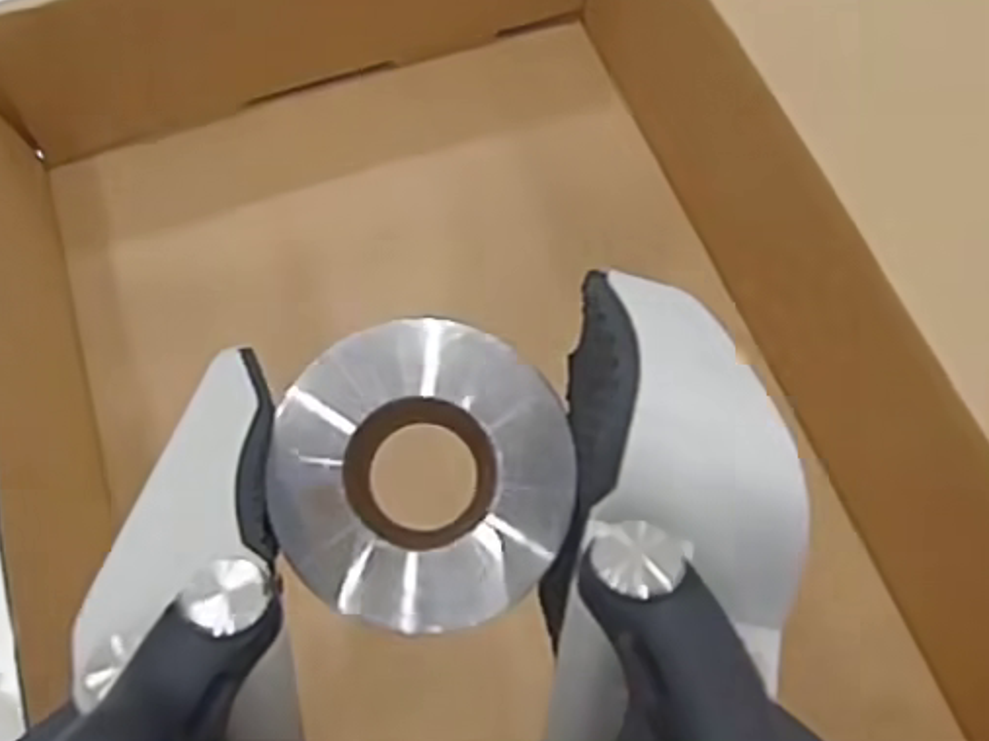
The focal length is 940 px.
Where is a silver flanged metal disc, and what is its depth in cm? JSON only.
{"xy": [463, 570], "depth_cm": 10.8}
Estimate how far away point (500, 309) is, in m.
0.297
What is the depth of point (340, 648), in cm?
25.6
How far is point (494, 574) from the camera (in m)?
0.109
